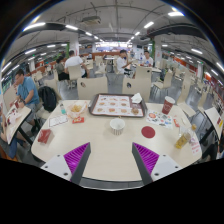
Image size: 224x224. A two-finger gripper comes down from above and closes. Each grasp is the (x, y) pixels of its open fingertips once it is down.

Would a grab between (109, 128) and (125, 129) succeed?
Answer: Yes

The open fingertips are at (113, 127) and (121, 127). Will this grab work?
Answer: No

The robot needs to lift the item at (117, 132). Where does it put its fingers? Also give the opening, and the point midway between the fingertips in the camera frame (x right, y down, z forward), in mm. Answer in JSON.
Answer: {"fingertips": [[109, 126], [125, 127]], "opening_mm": 90, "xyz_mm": [26, 89, 483]}

